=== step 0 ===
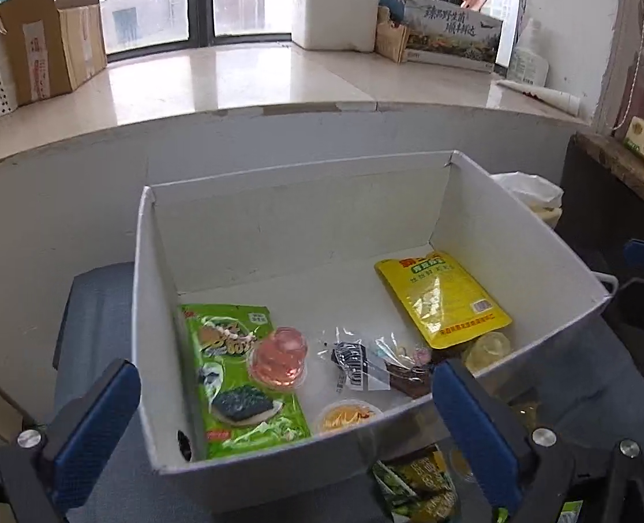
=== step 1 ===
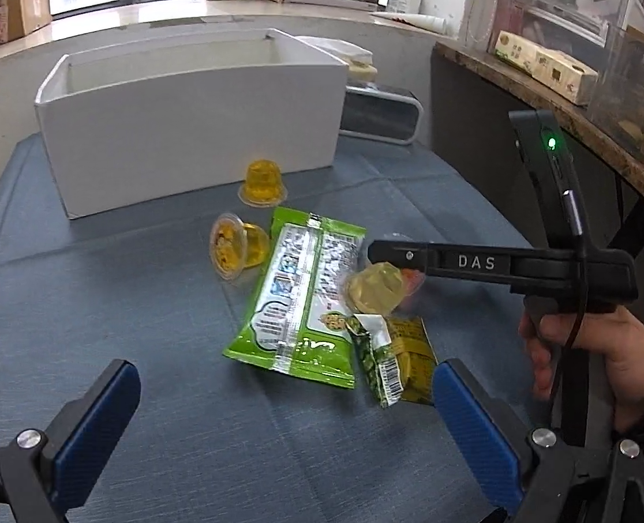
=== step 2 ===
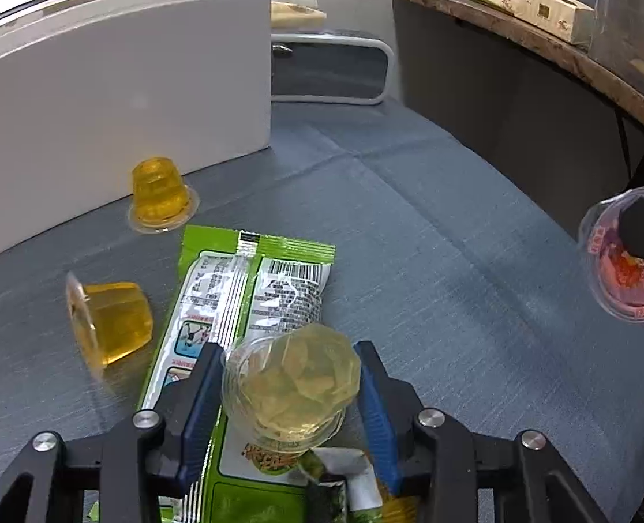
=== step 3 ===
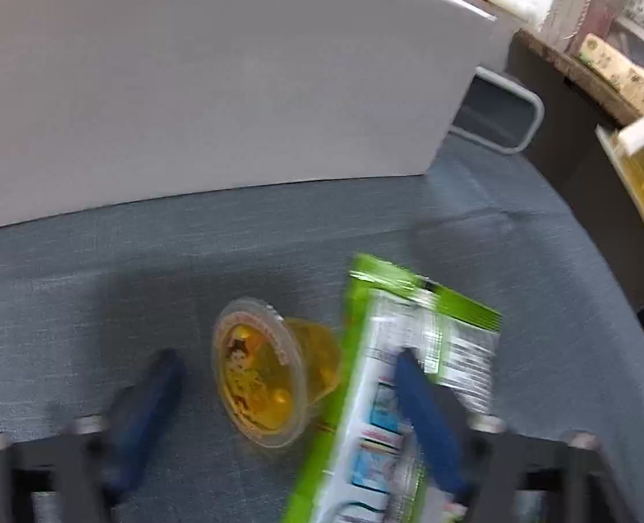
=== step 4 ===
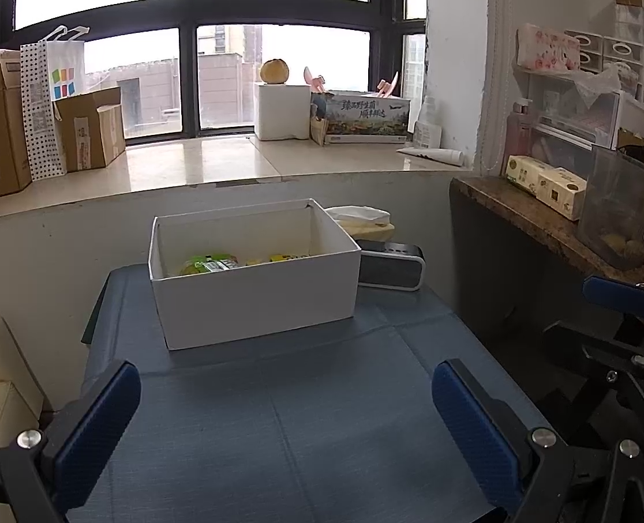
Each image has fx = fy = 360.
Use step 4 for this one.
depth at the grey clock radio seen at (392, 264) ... 591 millimetres
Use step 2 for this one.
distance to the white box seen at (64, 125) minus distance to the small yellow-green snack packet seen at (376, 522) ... 60 millimetres
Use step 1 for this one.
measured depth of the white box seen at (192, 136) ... 278 millimetres
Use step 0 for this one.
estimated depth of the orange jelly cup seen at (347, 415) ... 223 millimetres
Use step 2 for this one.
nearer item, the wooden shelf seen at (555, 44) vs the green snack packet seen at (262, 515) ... the green snack packet
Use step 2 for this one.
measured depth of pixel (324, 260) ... 178 millimetres
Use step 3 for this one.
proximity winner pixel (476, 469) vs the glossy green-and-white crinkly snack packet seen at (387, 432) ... pixel (476, 469)
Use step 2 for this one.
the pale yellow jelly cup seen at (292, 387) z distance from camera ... 100 millimetres
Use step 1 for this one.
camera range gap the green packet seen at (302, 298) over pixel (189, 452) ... 68 millimetres
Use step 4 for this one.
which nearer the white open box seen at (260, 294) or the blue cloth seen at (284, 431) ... the blue cloth
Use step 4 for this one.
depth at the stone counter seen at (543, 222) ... 656 millimetres
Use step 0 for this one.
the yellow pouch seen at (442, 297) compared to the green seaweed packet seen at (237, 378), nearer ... the green seaweed packet
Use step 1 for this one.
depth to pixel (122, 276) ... 235 millimetres
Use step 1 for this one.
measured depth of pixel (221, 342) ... 214 millimetres
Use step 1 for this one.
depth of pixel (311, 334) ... 213 millimetres
